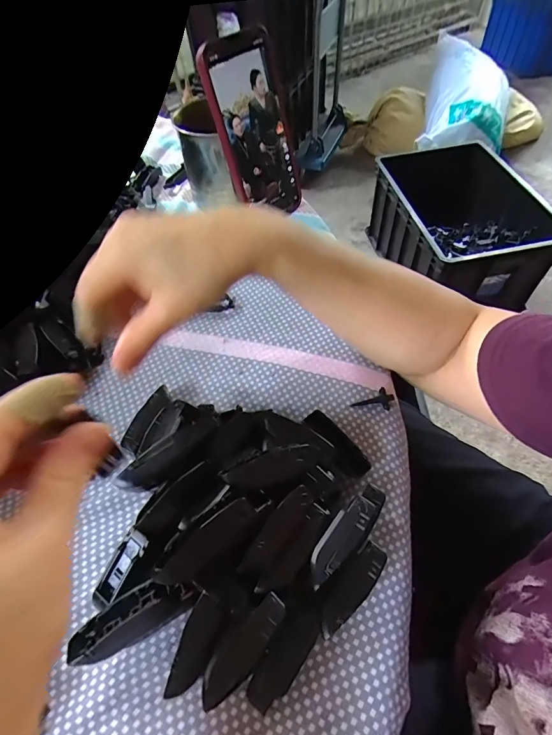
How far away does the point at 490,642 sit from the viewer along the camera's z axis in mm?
260

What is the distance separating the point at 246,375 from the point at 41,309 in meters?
0.18

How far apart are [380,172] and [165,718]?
61.51 inches

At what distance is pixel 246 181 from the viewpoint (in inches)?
15.13

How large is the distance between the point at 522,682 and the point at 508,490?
23.3 cm

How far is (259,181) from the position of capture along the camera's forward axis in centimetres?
39.4

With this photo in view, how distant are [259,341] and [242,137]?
0.20 m

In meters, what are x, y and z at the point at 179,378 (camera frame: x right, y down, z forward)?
(-0.080, 0.009, 0.312)

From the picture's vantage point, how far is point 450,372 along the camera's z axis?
289 mm

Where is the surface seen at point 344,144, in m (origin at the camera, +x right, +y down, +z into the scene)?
(0.364, -1.186, 2.002)

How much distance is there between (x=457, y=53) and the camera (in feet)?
6.08

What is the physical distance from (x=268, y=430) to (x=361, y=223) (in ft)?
5.71

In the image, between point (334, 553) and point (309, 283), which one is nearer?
point (334, 553)

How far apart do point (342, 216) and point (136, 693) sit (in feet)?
5.92

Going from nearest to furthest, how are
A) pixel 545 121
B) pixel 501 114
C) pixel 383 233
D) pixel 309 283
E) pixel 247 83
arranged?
pixel 309 283, pixel 247 83, pixel 383 233, pixel 501 114, pixel 545 121

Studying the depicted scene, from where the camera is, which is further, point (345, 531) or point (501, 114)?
point (501, 114)

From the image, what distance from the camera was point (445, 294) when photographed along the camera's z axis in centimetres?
29.1

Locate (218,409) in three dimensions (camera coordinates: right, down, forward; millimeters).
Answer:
(-45, 33, 294)

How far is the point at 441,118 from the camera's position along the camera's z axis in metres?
1.79

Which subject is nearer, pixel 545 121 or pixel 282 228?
pixel 282 228

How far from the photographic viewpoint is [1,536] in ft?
0.40

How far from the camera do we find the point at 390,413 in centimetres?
28.5

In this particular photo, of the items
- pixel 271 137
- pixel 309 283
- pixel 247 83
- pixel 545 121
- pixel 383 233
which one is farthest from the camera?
pixel 545 121
